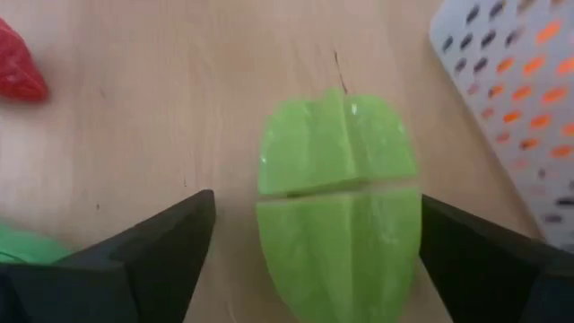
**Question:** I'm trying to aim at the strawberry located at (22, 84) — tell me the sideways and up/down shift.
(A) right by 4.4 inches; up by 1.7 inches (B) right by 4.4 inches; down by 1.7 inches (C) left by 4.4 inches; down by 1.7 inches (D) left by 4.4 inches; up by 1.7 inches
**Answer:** (D) left by 4.4 inches; up by 1.7 inches

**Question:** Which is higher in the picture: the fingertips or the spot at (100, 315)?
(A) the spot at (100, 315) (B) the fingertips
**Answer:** (B) the fingertips

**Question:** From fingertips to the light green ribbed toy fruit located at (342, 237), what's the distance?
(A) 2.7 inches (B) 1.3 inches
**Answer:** (B) 1.3 inches

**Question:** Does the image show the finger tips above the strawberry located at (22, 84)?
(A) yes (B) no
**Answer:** (B) no

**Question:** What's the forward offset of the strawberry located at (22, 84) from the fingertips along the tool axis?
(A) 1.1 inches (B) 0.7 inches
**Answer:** (B) 0.7 inches

